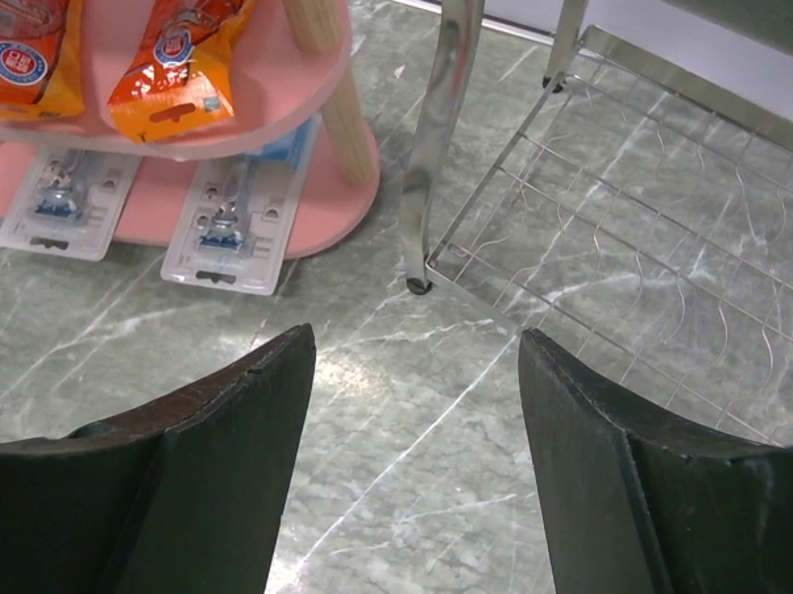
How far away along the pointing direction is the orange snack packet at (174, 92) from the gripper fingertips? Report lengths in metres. 0.175
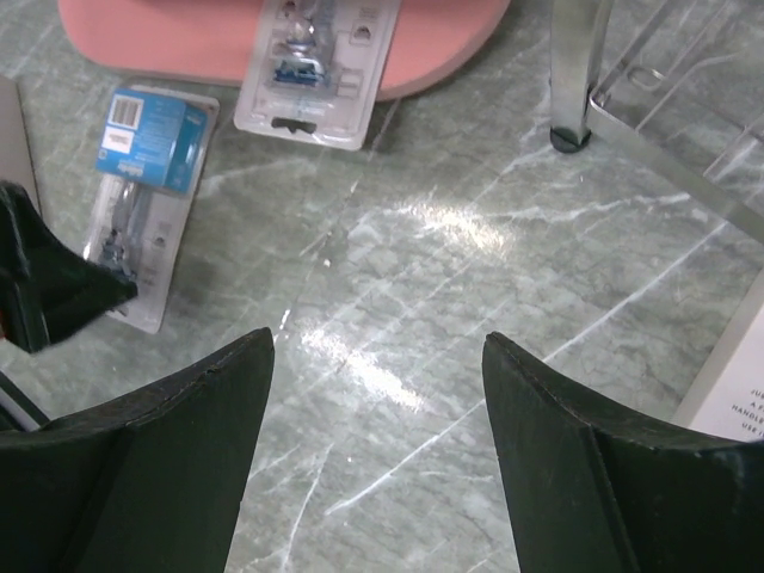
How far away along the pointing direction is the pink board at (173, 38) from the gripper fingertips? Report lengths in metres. 0.294
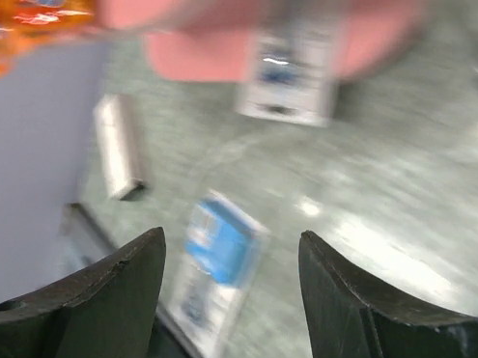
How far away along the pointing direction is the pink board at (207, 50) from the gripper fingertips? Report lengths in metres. 0.327
